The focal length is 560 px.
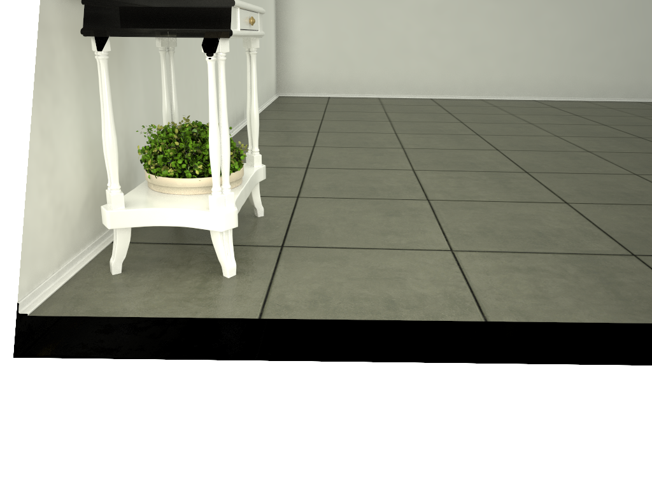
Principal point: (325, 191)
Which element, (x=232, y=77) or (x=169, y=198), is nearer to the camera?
(x=169, y=198)

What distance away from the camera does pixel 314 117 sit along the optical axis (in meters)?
5.01

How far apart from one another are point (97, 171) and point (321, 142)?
2.10 meters

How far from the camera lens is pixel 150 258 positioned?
183 centimetres

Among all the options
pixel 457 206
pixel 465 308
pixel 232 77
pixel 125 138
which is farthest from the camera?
pixel 232 77

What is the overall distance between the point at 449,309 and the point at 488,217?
873 mm

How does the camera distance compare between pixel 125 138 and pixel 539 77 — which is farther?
pixel 539 77

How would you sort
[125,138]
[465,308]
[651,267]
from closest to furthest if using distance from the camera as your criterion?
[465,308] → [651,267] → [125,138]

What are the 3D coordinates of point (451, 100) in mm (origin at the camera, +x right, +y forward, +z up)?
(1439, 6432, 1035)

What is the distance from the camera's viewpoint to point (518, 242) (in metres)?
2.02

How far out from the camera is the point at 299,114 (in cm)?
521

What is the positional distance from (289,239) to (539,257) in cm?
86

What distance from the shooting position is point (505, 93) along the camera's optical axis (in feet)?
21.8

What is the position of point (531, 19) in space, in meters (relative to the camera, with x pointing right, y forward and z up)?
(2.34, 6.41, 1.96)

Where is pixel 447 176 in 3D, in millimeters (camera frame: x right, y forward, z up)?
(640, 2951, 77)

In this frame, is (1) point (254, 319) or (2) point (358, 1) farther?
(2) point (358, 1)

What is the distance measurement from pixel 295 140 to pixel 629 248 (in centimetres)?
239

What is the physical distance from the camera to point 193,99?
310 centimetres

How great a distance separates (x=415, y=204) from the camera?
2464 mm

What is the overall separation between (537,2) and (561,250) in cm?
524

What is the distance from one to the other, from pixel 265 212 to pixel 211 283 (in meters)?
0.70

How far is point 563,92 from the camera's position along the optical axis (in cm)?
661

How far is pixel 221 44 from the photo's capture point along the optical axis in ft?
5.03
